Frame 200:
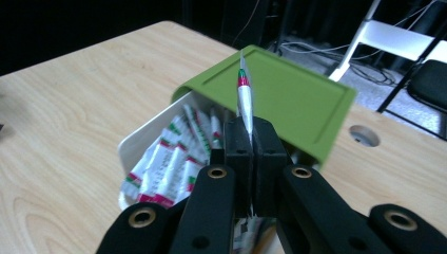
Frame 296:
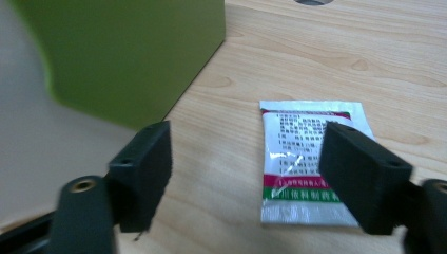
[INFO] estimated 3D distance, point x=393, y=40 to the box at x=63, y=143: 262 mm
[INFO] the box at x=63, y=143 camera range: 102 mm
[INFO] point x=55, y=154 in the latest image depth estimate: 101 mm
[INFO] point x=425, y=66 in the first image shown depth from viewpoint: 1015 mm
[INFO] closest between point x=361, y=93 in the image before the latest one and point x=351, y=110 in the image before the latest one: Point x=351, y=110 in the image before the latest one
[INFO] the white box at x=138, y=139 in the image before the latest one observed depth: 195 mm
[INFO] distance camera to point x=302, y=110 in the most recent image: 156 mm
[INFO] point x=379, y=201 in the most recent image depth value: 66 mm
